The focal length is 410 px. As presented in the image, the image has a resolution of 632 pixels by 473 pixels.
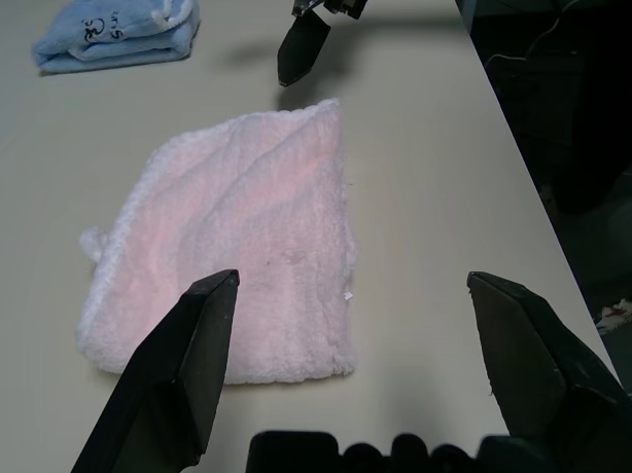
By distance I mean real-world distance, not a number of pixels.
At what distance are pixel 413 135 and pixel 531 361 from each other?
0.776 ft

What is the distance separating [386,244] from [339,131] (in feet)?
0.243

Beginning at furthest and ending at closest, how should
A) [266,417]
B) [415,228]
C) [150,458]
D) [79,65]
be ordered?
[79,65] > [415,228] > [266,417] > [150,458]

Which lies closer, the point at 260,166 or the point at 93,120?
the point at 260,166

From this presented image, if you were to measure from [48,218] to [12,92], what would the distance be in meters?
0.242

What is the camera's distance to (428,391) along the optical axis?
173mm

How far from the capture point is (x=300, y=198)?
8.02 inches

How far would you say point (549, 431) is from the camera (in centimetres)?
7.7

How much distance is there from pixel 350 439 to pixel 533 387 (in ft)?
0.327

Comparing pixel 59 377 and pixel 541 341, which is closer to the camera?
pixel 541 341

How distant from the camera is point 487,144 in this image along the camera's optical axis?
28.2 centimetres

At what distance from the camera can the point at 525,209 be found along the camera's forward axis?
9.36 inches

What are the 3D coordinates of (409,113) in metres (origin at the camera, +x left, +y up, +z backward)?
(-0.073, 0.095, -0.317)

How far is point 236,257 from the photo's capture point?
0.626ft

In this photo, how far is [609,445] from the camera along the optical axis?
0.217 ft

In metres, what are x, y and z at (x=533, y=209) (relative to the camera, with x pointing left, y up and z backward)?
(-0.128, 0.016, -0.237)

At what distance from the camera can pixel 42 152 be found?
1.101 feet

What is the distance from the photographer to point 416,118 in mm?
311

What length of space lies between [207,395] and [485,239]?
183 mm

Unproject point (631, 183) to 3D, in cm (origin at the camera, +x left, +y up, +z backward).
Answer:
(-73.9, 12.4, -94.3)

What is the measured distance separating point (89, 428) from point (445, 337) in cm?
16.5

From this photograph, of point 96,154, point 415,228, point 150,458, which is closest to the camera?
point 150,458
